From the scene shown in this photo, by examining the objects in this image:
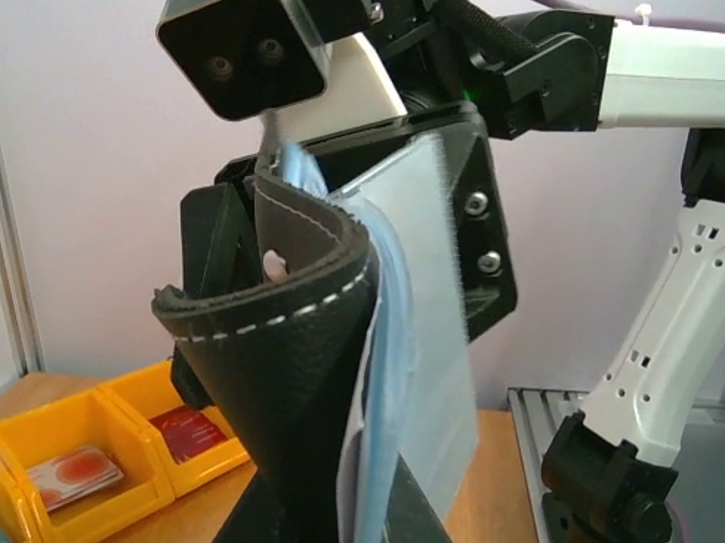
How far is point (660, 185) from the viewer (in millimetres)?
696

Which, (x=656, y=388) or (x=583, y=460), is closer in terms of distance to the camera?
(x=656, y=388)

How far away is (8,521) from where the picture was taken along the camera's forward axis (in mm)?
513

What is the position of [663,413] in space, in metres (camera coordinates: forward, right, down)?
(0.424, 0.215, 0.102)

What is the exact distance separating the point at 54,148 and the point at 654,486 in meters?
0.785

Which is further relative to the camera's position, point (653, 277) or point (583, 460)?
point (653, 277)

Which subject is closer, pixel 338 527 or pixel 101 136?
pixel 338 527

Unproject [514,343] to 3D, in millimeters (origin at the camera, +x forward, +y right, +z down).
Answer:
(782, 201, 96)

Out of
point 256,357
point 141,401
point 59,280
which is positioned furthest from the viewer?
point 59,280

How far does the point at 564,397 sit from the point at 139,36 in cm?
72.0

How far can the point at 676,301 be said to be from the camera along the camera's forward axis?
417 mm

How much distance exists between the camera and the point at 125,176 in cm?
76.4

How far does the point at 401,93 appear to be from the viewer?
0.247 meters

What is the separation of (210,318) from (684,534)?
0.606m

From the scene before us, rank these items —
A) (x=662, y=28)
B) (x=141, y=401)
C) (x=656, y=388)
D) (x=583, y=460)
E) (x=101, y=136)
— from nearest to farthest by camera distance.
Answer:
(x=662, y=28)
(x=656, y=388)
(x=583, y=460)
(x=141, y=401)
(x=101, y=136)

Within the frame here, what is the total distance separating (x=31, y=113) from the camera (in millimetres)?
749

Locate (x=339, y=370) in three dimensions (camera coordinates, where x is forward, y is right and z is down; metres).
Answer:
(0.065, -0.003, 0.011)

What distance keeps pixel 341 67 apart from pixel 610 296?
65.6 cm

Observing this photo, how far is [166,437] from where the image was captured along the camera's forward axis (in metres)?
0.665

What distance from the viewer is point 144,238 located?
790mm

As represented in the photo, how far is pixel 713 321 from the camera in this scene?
0.409 meters

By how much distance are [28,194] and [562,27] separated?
0.763 m

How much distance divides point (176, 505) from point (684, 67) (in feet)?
1.889
